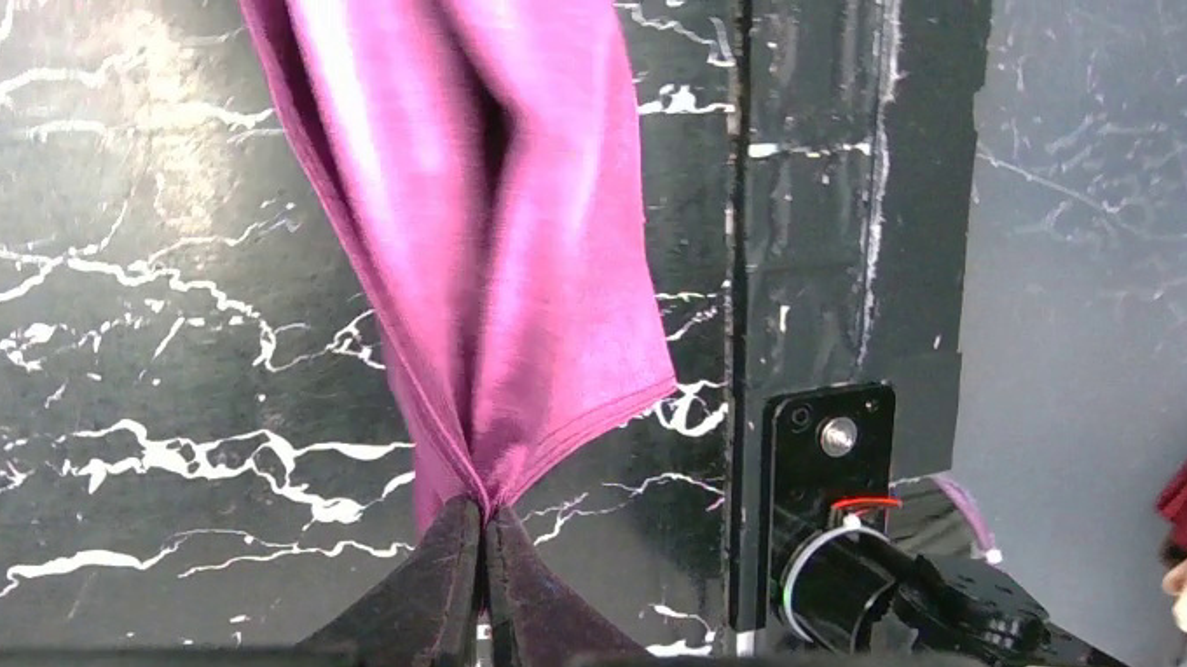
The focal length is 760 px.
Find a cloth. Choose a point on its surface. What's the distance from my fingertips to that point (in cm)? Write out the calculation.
Where the fingertips would meet: at (480, 516), depth ≈ 14.9 cm
Cloth: at (458, 100), depth ≈ 15.0 cm
Ahead = object depth - fingertip depth = 15.0 - 14.9 = 0.1 cm
Right of the fingertips ≈ -0.4 cm
Down from the fingertips ≈ -8.2 cm
Straight-line distance = sqrt(ahead^2 + right^2 + down^2) = sqrt(0.1^2 + (-0.4)^2 + (-8.2)^2) = 8.2 cm
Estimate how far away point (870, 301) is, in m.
0.36
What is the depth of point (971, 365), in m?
0.39
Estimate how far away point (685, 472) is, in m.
0.36
